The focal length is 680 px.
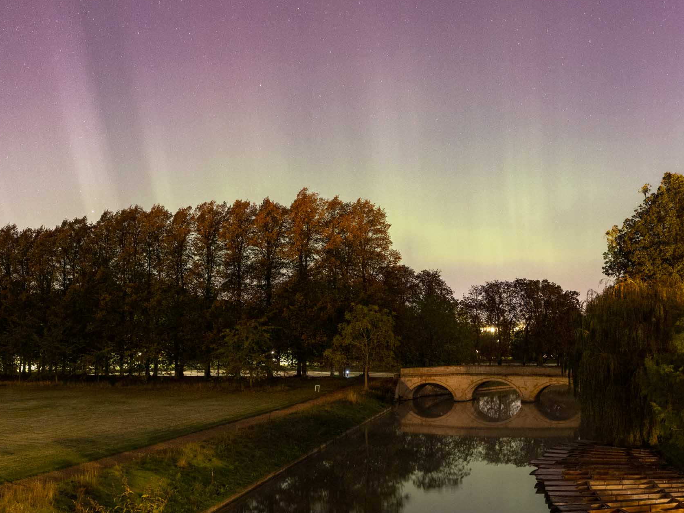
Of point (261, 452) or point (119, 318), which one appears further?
point (119, 318)

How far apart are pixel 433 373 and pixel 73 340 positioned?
39537 millimetres

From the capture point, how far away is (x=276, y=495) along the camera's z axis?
32344mm

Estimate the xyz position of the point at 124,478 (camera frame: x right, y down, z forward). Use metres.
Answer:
(-8.34, 8.47, 25.90)

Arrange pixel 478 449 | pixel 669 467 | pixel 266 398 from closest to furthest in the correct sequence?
pixel 669 467 < pixel 478 449 < pixel 266 398

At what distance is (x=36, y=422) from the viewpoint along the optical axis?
146 feet

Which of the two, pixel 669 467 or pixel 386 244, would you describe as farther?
pixel 386 244

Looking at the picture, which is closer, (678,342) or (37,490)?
(37,490)

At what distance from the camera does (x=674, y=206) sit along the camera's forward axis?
55.1m

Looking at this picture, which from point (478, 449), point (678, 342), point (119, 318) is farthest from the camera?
point (119, 318)

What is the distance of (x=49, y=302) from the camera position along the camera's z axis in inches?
3063

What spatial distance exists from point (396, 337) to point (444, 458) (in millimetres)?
26785

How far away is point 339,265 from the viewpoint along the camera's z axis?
237 ft

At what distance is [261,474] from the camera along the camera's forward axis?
34.8 metres

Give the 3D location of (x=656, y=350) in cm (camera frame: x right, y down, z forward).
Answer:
(1728, 515, 3849)

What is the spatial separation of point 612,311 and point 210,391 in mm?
40475

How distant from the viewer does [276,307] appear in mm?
69084

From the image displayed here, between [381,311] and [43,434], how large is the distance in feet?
124

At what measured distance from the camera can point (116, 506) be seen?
2356 centimetres

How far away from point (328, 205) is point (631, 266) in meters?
30.2

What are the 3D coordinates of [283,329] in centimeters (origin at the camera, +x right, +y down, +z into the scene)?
(-598, 744, 6919)

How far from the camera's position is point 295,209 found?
2863 inches

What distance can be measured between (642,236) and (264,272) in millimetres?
36865
